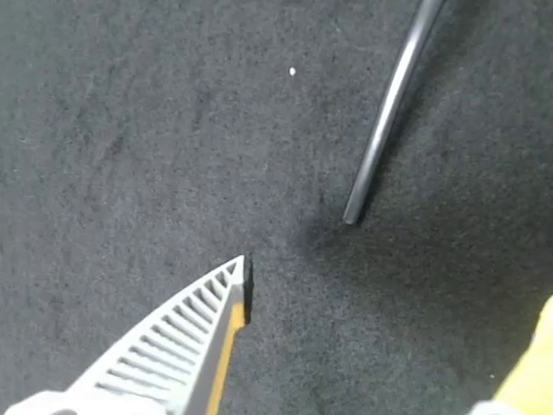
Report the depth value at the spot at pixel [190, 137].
Relative to the camera, the spot at pixel [190, 137] sits at a depth of 5.7in.

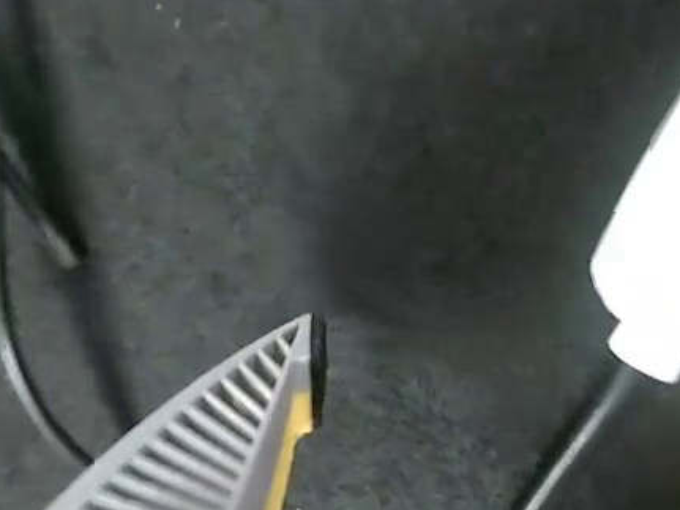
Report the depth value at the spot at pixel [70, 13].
Relative to the camera, the spot at pixel [70, 13] sits at a depth of 5.1in.

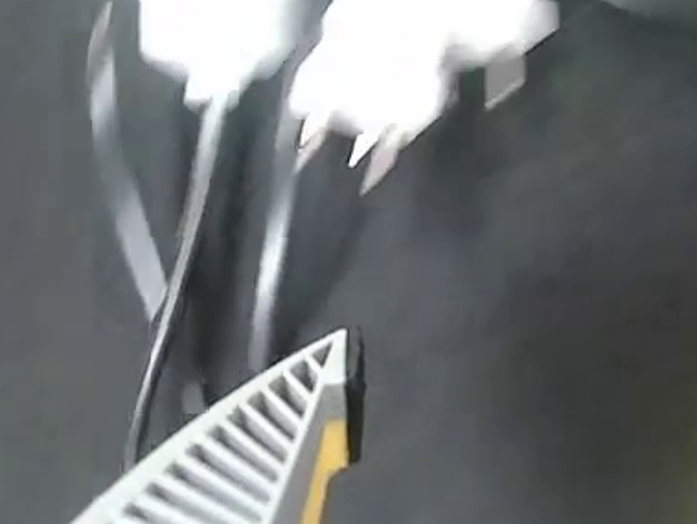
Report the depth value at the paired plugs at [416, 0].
Relative to the camera, the paired plugs at [416, 0] sits at a depth of 6.7in.

